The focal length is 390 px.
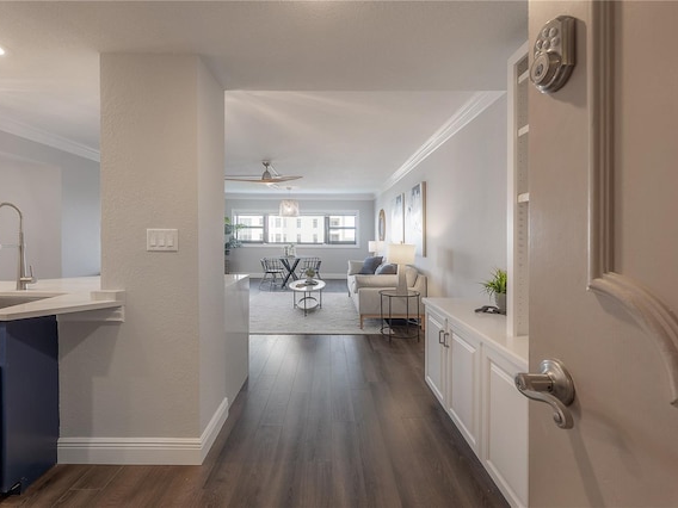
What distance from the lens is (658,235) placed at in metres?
0.47

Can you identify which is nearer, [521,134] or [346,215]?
[521,134]

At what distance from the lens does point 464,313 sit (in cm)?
255

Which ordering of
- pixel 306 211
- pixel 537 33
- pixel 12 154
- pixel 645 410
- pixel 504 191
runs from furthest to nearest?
pixel 306 211
pixel 12 154
pixel 504 191
pixel 537 33
pixel 645 410

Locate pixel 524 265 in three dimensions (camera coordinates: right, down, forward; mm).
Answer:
(970, 59, 2040)

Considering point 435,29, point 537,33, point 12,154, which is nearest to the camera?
point 537,33

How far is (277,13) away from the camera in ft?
5.91

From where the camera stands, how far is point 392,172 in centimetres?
727

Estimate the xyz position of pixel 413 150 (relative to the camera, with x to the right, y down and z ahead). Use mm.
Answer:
(1054, -1454, 5531)

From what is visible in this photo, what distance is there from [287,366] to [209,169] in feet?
6.84

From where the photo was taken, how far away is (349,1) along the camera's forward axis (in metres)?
1.72

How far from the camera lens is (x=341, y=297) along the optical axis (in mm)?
7766

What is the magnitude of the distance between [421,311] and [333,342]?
4.25ft

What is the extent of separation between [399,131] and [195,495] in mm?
3964

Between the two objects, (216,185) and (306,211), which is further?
(306,211)

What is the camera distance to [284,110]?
3825mm

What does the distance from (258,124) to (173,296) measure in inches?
105

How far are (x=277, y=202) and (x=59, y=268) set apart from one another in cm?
685

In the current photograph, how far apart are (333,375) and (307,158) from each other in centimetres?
357

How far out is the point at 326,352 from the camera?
4194 mm

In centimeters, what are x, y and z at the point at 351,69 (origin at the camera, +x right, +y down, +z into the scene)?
(8, -110, 234)

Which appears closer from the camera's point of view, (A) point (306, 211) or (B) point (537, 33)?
(B) point (537, 33)

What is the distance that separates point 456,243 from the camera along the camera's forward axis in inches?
164
